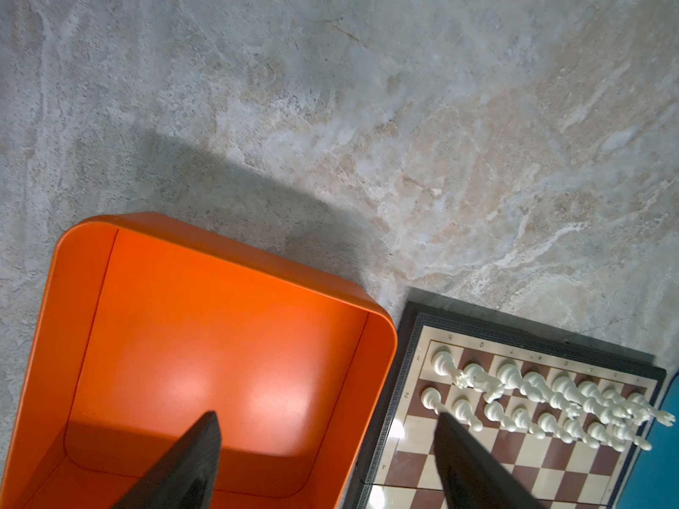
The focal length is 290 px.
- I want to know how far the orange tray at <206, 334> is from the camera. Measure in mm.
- I'd estimate 201 millimetres.
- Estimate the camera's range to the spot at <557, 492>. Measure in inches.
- Looks like 11.4 inches.
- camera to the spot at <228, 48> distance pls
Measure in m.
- Depth: 0.181 metres.
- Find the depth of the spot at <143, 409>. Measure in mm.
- 199 millimetres.
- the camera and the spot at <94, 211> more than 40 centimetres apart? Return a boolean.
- false
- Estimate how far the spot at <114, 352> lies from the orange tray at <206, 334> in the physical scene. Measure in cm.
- Around 6.1 centimetres.
